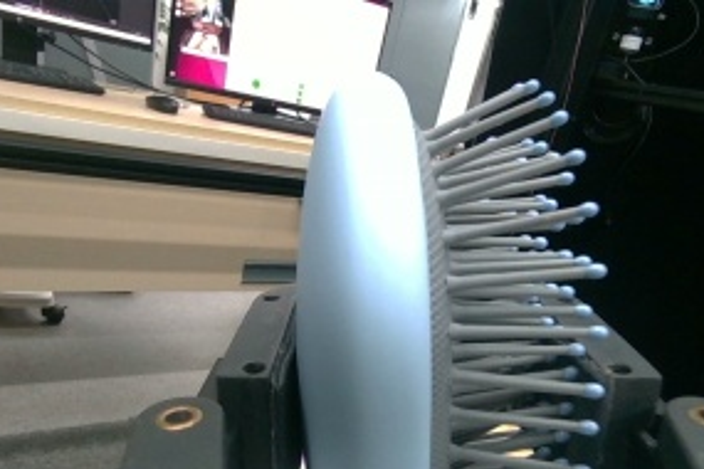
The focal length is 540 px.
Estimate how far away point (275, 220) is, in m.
1.400
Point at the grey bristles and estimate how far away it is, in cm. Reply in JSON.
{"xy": [515, 344], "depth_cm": 8.9}
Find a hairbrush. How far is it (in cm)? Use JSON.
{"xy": [366, 356], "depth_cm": 7.1}
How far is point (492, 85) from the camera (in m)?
1.203
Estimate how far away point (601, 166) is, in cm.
129.1
